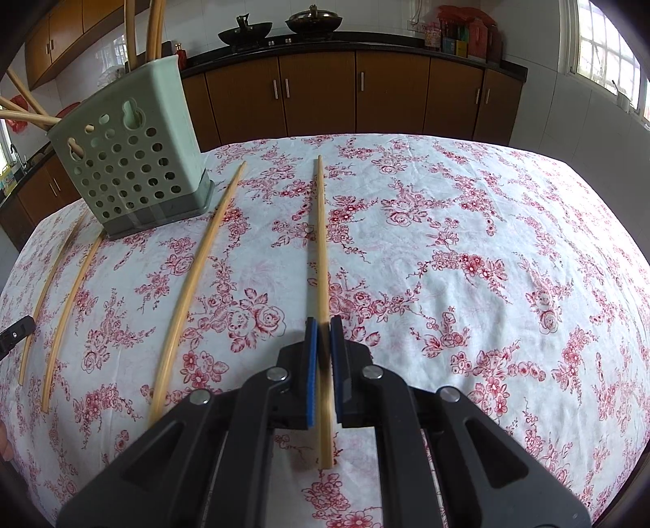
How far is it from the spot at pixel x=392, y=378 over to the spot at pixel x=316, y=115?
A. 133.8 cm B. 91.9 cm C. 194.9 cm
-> A.
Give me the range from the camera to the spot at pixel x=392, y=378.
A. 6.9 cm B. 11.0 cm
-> A.
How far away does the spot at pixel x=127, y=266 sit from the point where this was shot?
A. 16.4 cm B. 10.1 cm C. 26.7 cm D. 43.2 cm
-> A.
